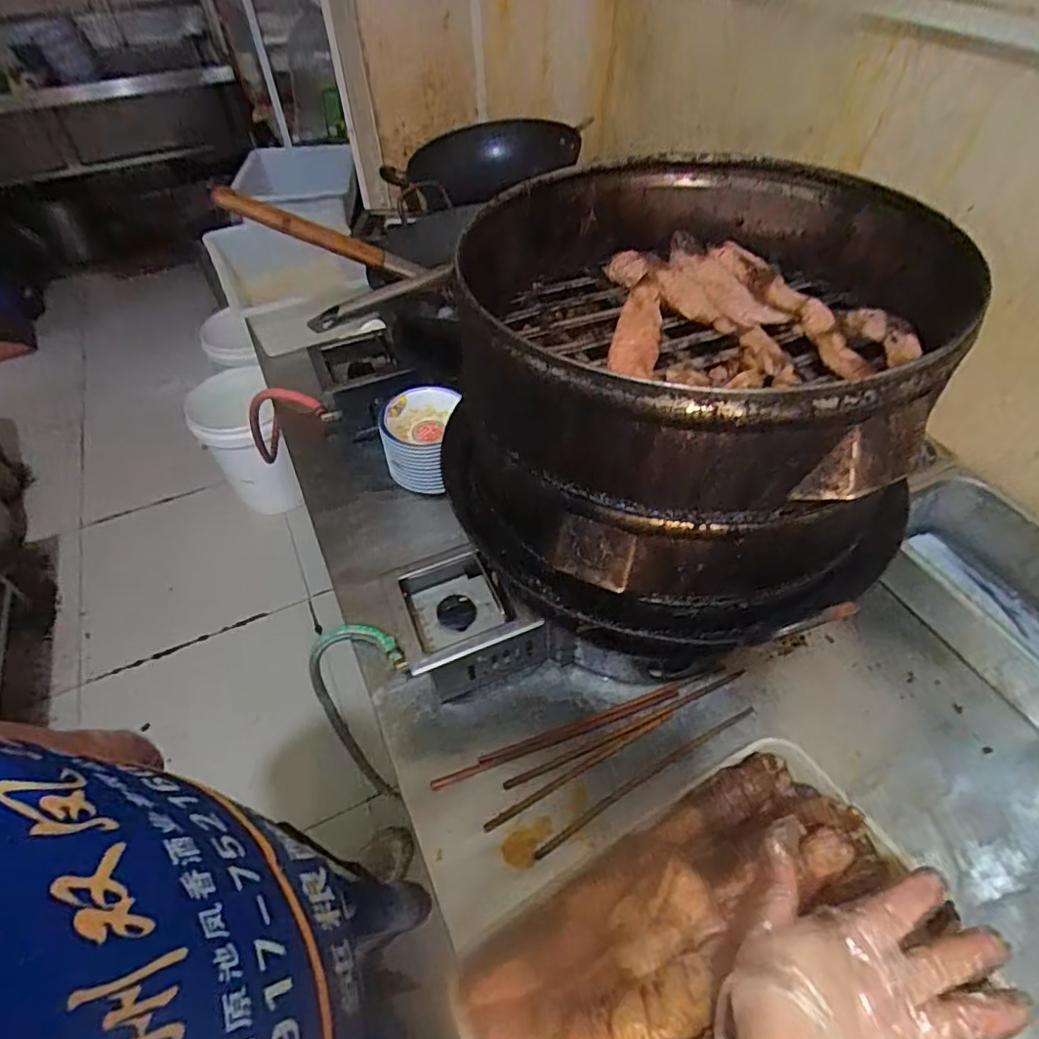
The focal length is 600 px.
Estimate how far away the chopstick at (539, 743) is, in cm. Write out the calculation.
Opposite edges: (429, 784), (679, 690)
Actual size ≈ 29.7 cm
Size in pixels = √((679 − 429)² + (784 − 690)²) = 267 px
Depth = focal length × actual size / size in pixels = 600 × 29.7 / 267 = 66.7 cm
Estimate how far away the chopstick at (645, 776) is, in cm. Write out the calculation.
Opposite edges: (533, 855), (748, 707)
Actual size ≈ 27.7 cm
Size in pixels = √((748 − 533)² + (855 − 707)²) = 261 px
Depth = focal length × actual size / size in pixels = 600 × 27.7 / 261 = 63.7 cm
